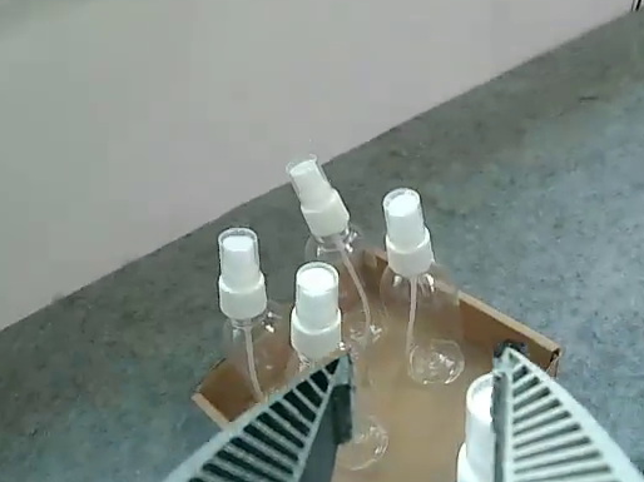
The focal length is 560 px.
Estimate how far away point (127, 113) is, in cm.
42.5
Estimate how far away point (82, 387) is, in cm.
41.1
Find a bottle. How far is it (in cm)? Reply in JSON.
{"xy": [417, 293], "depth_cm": 30.6}
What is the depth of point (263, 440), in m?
0.10
